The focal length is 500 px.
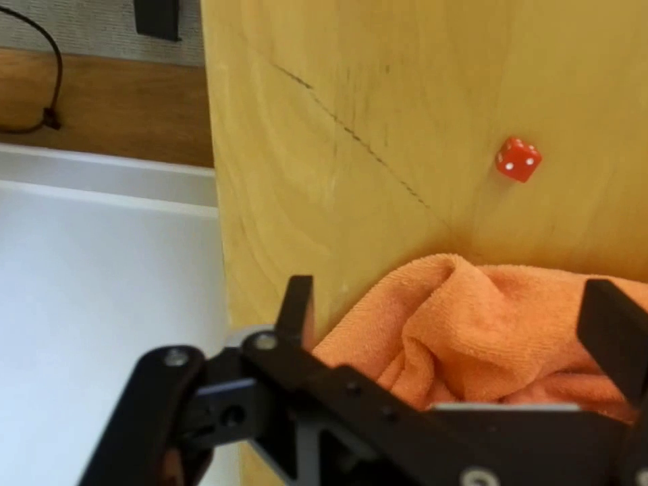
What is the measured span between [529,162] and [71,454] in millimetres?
631

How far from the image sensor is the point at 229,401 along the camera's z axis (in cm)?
11.3

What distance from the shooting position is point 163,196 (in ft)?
3.548

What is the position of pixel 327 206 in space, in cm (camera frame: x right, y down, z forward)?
(0.2, -2.1, 27.7)

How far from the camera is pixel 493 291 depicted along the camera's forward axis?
0.847 ft

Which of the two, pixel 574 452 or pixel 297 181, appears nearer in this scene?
pixel 574 452

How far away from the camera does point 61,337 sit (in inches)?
29.97

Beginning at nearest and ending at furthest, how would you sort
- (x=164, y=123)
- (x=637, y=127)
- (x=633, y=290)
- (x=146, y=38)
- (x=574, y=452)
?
(x=574, y=452) < (x=637, y=127) < (x=633, y=290) < (x=146, y=38) < (x=164, y=123)

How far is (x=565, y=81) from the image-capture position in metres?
0.224

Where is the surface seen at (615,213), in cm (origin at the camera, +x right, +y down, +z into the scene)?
(15.1, -1.5, 24.9)

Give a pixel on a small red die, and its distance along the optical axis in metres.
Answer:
(518, 160), 0.234 metres

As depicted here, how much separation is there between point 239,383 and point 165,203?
100.1 cm

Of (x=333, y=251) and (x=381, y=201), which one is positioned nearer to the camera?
(x=381, y=201)

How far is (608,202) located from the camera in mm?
247

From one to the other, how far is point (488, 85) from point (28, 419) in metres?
0.688

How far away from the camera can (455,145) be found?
0.813ft

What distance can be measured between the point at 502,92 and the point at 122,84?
106.8cm

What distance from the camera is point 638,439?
7.4 cm
